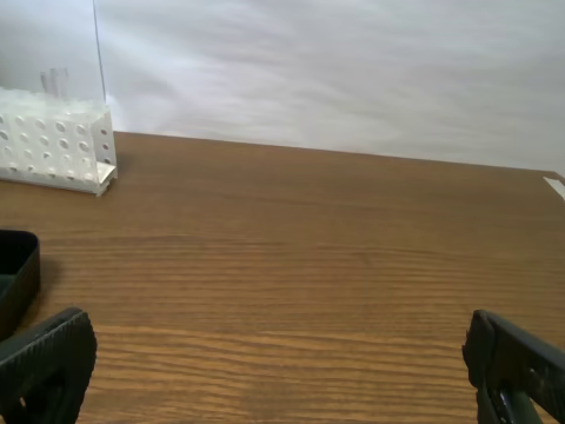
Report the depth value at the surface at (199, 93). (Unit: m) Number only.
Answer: 0.582
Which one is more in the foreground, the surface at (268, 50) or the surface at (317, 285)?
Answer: surface at (317, 285)
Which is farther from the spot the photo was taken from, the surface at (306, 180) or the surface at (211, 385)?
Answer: surface at (306, 180)
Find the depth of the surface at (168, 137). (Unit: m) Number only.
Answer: 0.604
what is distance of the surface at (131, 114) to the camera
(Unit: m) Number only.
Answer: 0.592
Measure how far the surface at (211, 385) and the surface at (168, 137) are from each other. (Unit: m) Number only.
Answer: 0.437
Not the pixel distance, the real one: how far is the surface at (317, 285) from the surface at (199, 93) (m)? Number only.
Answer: 0.368
